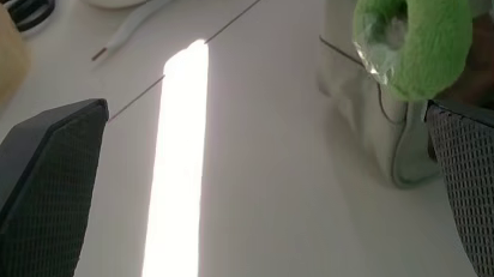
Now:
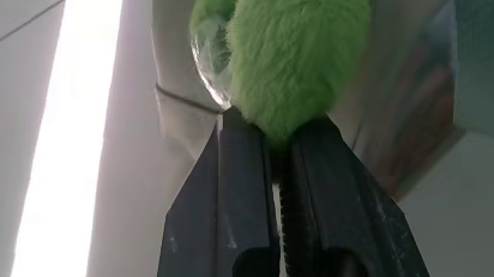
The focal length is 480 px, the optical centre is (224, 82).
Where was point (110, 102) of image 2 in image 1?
[205, 164]
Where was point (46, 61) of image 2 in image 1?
[151, 132]
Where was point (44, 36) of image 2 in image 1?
[149, 111]
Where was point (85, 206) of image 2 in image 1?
[191, 249]
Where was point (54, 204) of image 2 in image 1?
[167, 247]
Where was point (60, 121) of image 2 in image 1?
[166, 181]
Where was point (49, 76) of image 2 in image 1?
[155, 144]
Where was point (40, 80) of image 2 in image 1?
[148, 148]
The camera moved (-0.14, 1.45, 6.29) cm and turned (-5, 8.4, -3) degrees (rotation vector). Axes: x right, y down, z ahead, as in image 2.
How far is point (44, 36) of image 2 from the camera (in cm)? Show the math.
Same point in image 1: (149, 111)
Lens distortion: small
Without the rotation = (149, 111) rotated by (5, -8.4, 3) degrees = (74, 63)
Disparity in x = 74 - 44 = 30 px
Pixels from centre = 74 - 224 = -150 px
Depth = (focal length * move right - pixels from centre * move ahead) / disparity = (480 * (-0.14) - (-150) * 6.29) / 30 = (-67.2 - (-943.5)) / 30 = 876.3 / 30 = 29.2 cm
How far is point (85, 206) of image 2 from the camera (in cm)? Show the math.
Same point in image 1: (191, 249)
Lens distortion: small
Without the rotation = (191, 249) rotated by (5, -8.4, 3) degrees = (113, 203)
Disparity in x = 113 - 85 = 28 px
Pixels from centre = 113 - 224 = -111 px
Depth = (focal length * move right - pixels from centre * move ahead) / disparity = (480 * (-0.14) - (-111) * 6.29) / 28 = (-67.2 - (-698.19)) / 28 = 630.99 / 28 = 22.5 cm
